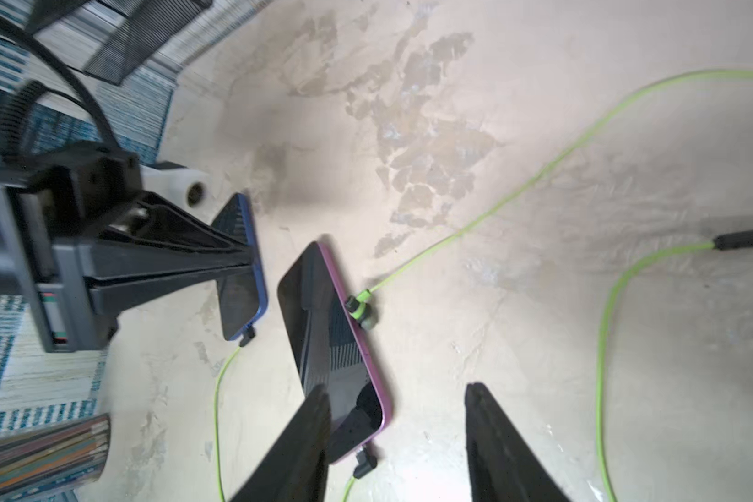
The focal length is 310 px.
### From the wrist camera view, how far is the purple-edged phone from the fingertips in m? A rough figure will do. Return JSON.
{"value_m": 0.16}

